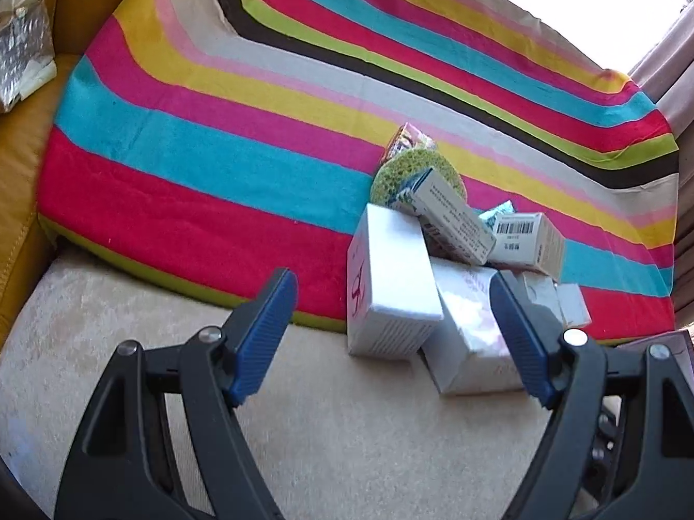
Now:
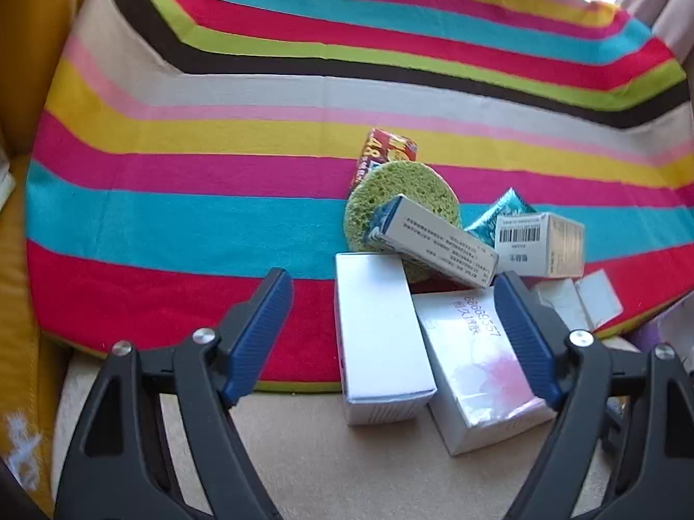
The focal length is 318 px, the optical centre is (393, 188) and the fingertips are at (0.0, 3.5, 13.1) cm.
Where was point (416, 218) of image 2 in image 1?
[440, 188]
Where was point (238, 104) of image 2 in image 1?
[286, 75]
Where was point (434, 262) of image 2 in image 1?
[446, 228]
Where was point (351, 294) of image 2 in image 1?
[379, 232]
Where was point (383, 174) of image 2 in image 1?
[413, 155]
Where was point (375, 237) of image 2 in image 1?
[404, 196]
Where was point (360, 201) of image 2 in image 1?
[391, 170]
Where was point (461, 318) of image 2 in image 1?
[462, 278]
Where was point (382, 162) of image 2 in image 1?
[411, 148]
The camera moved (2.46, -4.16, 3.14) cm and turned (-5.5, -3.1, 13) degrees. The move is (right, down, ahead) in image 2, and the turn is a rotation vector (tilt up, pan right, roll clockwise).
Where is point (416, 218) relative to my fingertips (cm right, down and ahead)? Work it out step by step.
Match in image 1: (440, 188)
Lens distortion: small
Corrected for the turn = (440, 188) rotated by (5.5, 3.1, -13) degrees = (453, 145)
Parallax in y = 145 − 218 = -73 px
Pixels from centre = 145 − 188 = -43 px
Depth = (focal length × move down − pixels from centre × move ahead) / parallax = (318 × (-4.16) − (-43) × 3.14) / (-73) = (-1322.88 − (-135.02)) / (-73) = -1187.86 / (-73) = 16.3 cm
Right of the camera = (x − centre x) × depth / focal length = (416 − 393) × 16.3 / 318 = 1.2 cm
Down from the camera = (y − centre y) × depth / focal length = (218 − 188) × 16.3 / 318 = 1.5 cm
Offset = (right, down, depth) − fingertips = (1.2, 1.5, 16.3) − (0.0, 3.5, 13.1) = (1.2, -2.0, 3.2) cm
Would closing now pinch that exact spot? no
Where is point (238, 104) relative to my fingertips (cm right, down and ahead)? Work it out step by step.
Match in image 1: (286, 75)
Lens distortion: too large to triangulate
Depth by eye ≈ 27.3 cm
Right of the camera ≈ -14.9 cm
Down from the camera ≈ -8.1 cm
Offset = (right, down, depth) − fingertips = (-14.9, -8.1, 27.3) − (0.0, 3.5, 13.1) = (-14.9, -11.6, 14.2) cm
Would closing now pinch that exact spot? no
